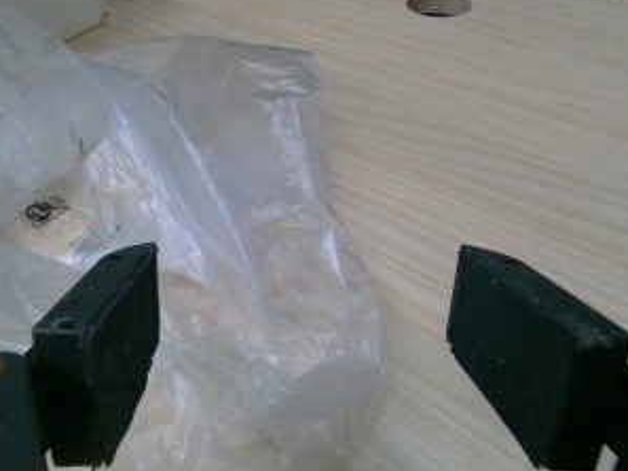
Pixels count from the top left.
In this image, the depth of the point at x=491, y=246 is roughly 8.7 in.
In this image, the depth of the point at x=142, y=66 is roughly 10.0 in.
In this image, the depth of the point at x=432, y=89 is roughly 11.9 in.
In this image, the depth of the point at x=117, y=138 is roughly 7.6 in.
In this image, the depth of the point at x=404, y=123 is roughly 11.0 in.
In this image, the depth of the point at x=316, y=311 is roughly 6.5 in.
